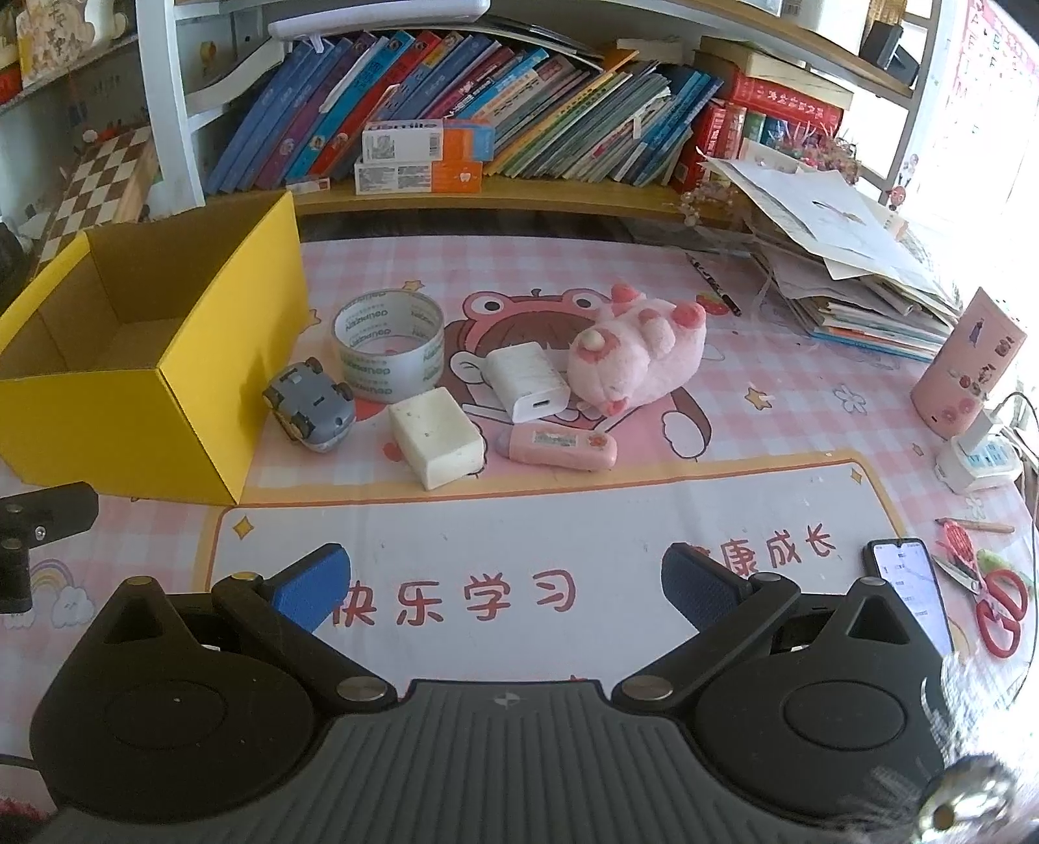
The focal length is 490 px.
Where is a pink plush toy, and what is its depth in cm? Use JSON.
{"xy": [643, 347], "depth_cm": 30.9}
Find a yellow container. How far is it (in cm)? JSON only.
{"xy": [142, 350], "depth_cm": 36.2}
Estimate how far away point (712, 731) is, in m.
0.044
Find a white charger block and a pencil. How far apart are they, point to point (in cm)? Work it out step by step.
White charger block: pixel (438, 441), depth: about 28.3 cm
Pencil: pixel (690, 259), depth: about 52.2 cm
Difference in the image plane: about 33.6 cm
Depth difference = 52.2 - 28.3 = 23.9 cm
Distance = sqrt(difference in the image plane^2 + depth difference^2) = sqrt(33.6^2 + 23.9^2) = 41.2 cm
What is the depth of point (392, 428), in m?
0.303
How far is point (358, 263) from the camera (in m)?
0.464
